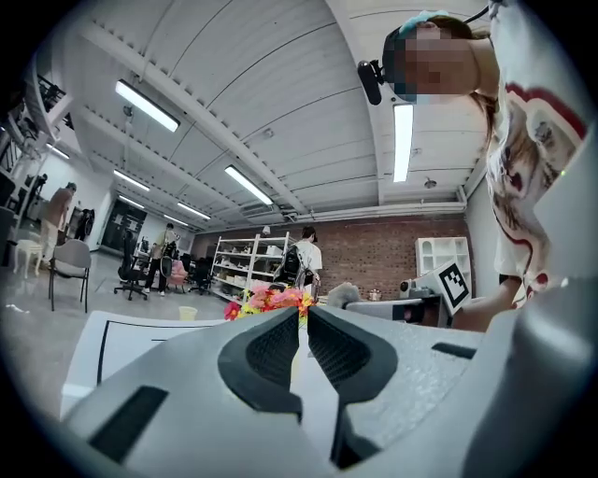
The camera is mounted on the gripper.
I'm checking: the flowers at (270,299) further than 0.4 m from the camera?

No

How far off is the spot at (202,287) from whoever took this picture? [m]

About 4.1 m

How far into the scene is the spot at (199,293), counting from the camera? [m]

About 3.6 m

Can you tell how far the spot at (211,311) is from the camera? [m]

About 2.6 m

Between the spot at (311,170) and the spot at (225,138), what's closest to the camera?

The spot at (225,138)

